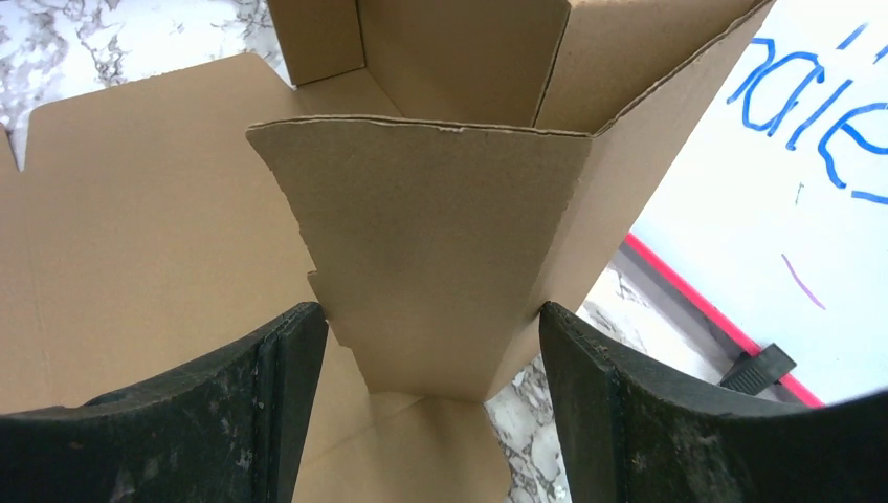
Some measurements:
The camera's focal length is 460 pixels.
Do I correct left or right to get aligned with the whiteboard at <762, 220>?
right
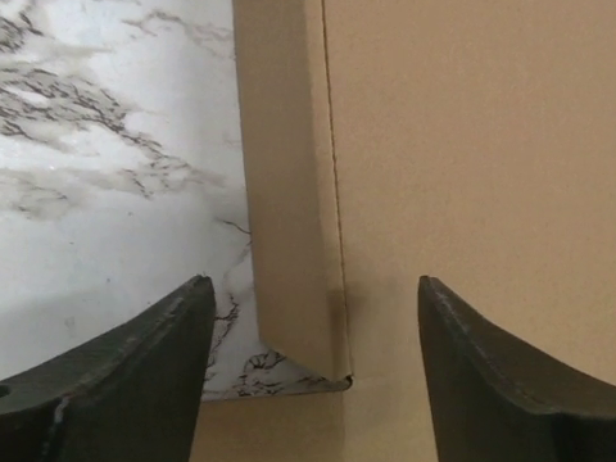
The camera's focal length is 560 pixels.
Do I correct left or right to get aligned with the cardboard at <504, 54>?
right
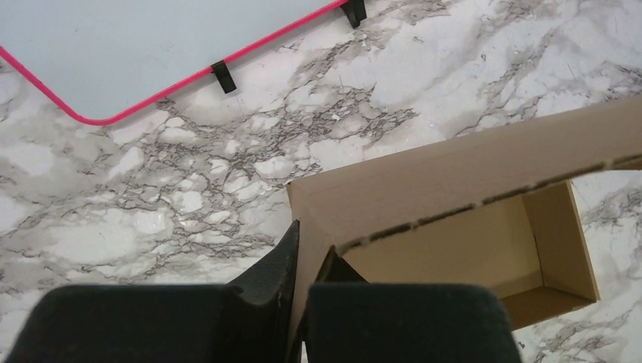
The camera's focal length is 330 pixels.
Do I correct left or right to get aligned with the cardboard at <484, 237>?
right
